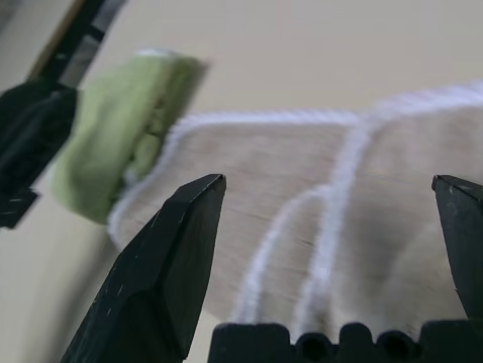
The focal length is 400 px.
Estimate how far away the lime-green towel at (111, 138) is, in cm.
31.8
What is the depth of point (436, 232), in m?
0.14
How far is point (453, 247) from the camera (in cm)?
11.0
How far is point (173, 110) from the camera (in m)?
0.34
